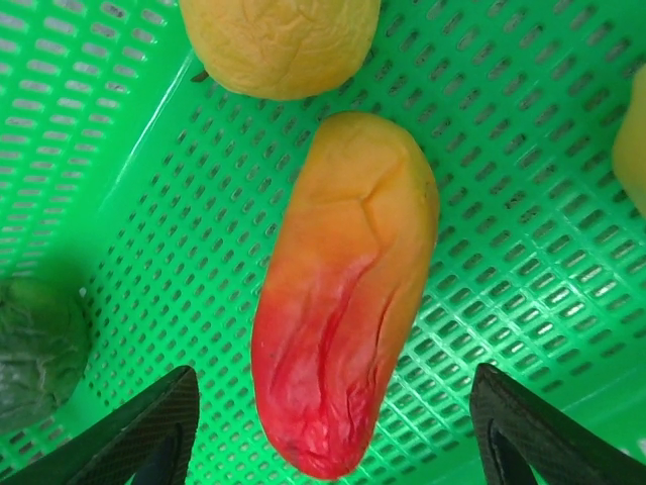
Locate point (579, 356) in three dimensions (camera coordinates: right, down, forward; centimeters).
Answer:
(8.7, 3.9, 13.4)

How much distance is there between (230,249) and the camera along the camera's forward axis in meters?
0.165

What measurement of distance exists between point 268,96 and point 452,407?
13.1 centimetres

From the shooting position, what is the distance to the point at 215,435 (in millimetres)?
197

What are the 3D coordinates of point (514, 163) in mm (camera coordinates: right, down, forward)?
(60, -25, 125)

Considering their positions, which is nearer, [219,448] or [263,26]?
[263,26]

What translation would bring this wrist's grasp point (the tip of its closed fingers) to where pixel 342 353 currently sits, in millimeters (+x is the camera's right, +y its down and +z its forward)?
(2, -4, 15)

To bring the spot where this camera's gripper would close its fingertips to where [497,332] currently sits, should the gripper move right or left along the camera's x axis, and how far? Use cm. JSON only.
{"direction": "right", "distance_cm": 5.9}

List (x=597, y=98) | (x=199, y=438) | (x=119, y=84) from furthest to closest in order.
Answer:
(x=199, y=438), (x=119, y=84), (x=597, y=98)

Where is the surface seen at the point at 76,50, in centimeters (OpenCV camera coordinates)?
(-7.8, -6.0, 12.1)

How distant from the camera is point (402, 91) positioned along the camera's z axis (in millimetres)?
130

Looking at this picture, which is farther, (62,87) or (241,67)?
(62,87)

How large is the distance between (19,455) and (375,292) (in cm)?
21.0

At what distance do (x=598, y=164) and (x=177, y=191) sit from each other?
0.153 metres

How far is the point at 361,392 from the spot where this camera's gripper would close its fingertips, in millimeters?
21

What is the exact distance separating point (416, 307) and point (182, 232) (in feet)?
0.351

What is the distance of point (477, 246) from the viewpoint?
135 mm

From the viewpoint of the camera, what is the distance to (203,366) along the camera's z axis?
18.6cm

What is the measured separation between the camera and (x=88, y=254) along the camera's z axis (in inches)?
7.41

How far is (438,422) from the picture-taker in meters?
0.157

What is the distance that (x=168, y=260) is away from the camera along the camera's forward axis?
0.177m

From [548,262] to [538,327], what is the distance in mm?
24

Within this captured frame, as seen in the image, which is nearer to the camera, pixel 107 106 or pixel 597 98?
pixel 597 98

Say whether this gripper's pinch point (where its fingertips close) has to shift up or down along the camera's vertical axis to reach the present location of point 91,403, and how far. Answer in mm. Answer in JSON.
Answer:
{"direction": "down", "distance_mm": 54}

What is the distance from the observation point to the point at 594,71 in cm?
11.3

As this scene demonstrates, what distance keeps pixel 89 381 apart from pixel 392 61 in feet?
0.728

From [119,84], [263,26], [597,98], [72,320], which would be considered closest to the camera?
[263,26]
